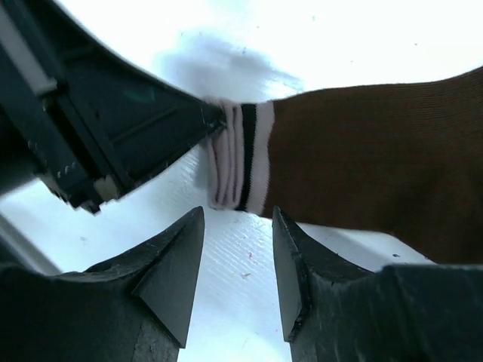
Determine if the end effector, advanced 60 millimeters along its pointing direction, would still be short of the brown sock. nope
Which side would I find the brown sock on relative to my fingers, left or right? Should be right.
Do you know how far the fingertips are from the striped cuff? Around 52 millimeters, I'd say.
